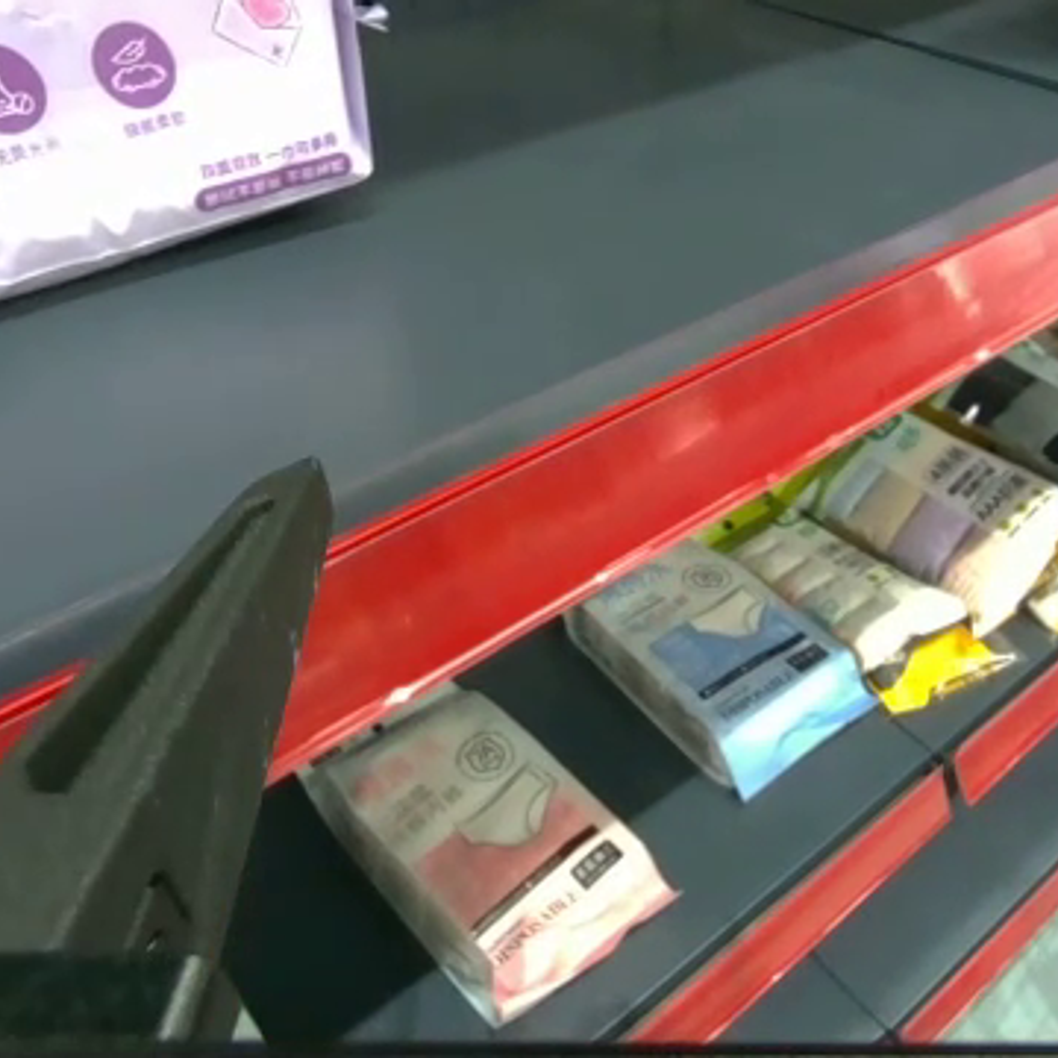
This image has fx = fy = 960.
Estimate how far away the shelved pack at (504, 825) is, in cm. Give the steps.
Actual span ≈ 12.8 cm
Endpoints: (397, 911), (569, 774)
Apparent span = sqrt((569 - 397)^2 + (911 - 774)^2) = 220 px
Distance = focal length * actual span / apparent span = 960 * 12.8 / 220 = 55.9 cm
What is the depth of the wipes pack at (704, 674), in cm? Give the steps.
Actual span ≈ 12.4 cm
Endpoints: (658, 721), (778, 601)
Apparent span = sqrt((778 - 658)^2 + (721 - 601)^2) = 170 px
Distance = focal length * actual span / apparent span = 960 * 12.4 / 170 = 70.0 cm
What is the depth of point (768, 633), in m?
0.675
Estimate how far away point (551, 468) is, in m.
0.227
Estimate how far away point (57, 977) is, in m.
0.064
